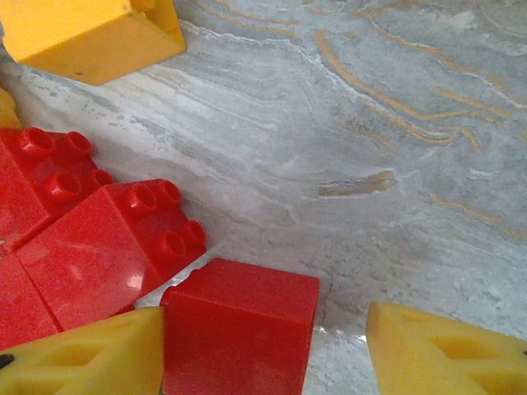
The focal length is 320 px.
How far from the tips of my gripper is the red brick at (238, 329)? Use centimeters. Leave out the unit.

1.2

